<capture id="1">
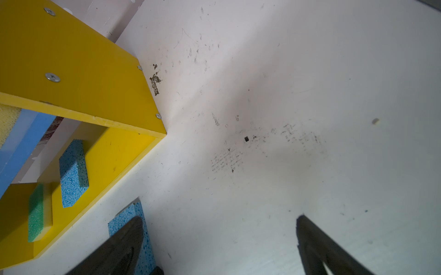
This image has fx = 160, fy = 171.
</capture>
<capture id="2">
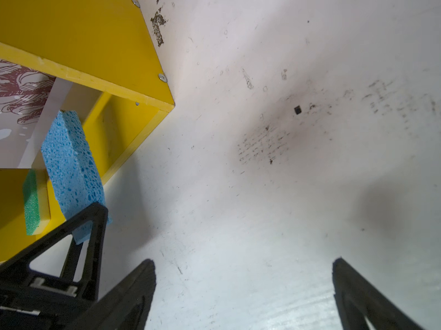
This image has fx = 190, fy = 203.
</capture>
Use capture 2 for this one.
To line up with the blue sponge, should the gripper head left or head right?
left

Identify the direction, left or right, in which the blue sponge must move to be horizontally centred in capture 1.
right

